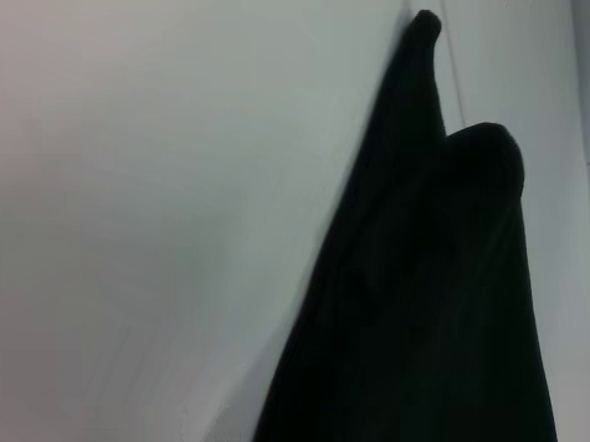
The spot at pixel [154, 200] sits 14.6 cm from the camera.
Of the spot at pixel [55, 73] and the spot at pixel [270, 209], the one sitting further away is the spot at pixel [270, 209].
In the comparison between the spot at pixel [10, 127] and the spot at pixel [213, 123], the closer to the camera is the spot at pixel [10, 127].
